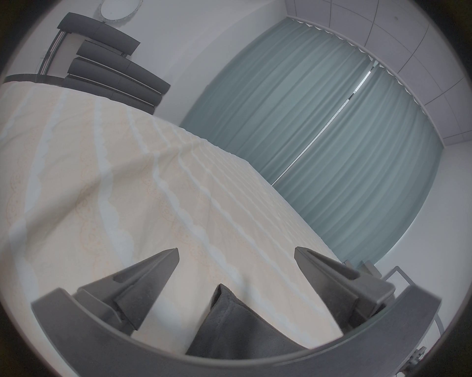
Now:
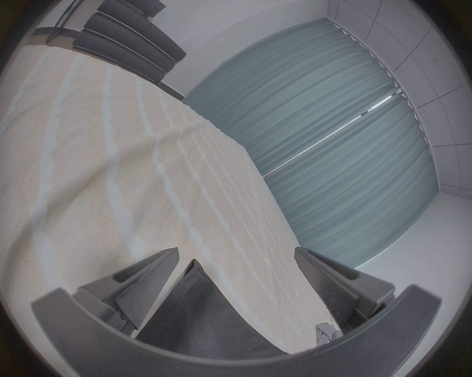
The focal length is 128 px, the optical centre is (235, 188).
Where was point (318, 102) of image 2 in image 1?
[305, 99]
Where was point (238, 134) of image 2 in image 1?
[237, 150]
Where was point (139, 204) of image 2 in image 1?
[141, 225]
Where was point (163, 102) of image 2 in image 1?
[157, 126]
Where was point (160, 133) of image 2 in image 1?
[158, 152]
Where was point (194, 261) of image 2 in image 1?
[220, 286]
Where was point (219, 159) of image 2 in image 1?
[225, 173]
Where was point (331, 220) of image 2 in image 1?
[351, 211]
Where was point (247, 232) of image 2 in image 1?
[273, 241]
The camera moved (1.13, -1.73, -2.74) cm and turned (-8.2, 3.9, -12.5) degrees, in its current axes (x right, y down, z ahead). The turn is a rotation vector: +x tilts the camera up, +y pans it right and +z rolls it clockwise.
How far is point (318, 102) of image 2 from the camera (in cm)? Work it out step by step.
In image 1: (305, 99)
Lens distortion: too large to triangulate
Depth ≈ 107.5 cm
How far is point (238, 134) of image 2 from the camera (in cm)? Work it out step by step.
In image 1: (237, 150)
Lens distortion: small
Without the rotation = (237, 150) rotated by (8.2, -3.9, 12.5) degrees = (239, 130)
Parallax in y = 130 − 134 = -4 px, too small to triangulate
Depth ≈ 141.6 cm
